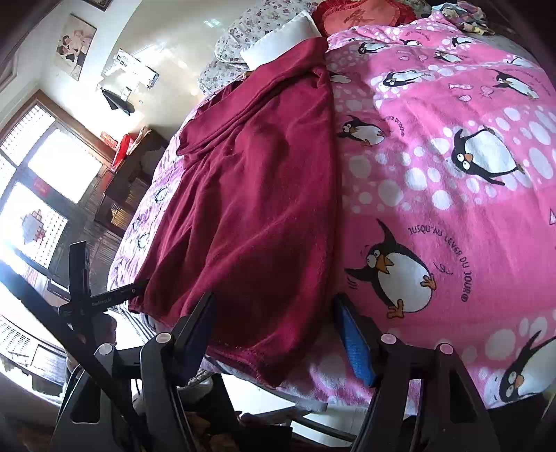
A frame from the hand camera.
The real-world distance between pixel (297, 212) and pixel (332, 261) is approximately 4.0 cm.
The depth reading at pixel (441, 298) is 8.4 cm.
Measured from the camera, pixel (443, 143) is 11.0 cm away.
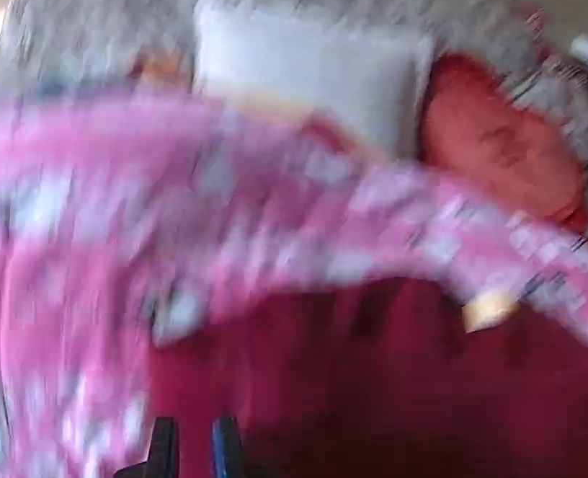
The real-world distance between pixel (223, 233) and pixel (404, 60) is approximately 61.7 cm.
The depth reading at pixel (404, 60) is 74.1 cm.
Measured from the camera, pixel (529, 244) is 46.5 cm away.
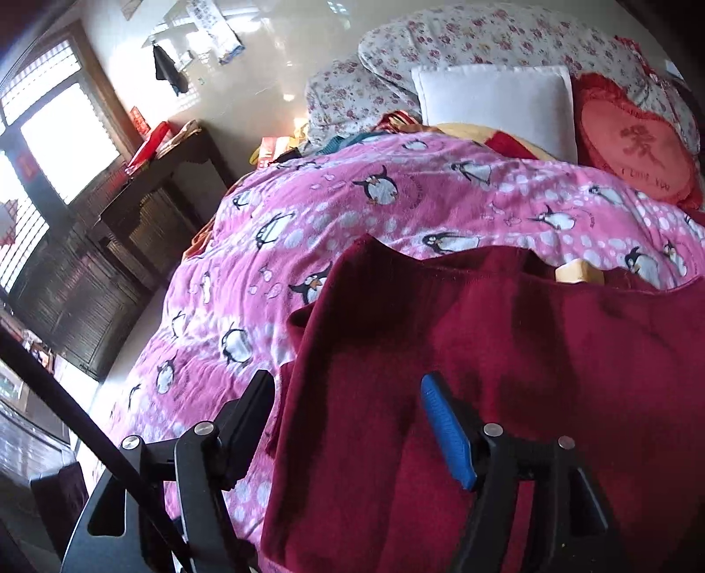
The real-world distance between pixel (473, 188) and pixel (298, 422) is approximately 28.4 cm.
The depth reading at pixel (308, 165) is 42.5 cm.
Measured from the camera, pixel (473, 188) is 25.8 cm away.
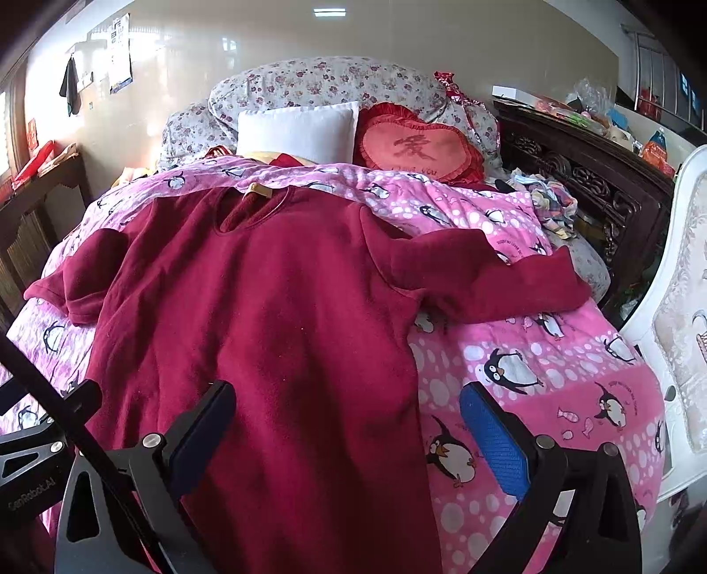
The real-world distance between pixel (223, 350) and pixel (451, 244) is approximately 24.5 cm.
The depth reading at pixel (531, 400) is 18.7 cm.
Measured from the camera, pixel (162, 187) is 37.4 cm away.
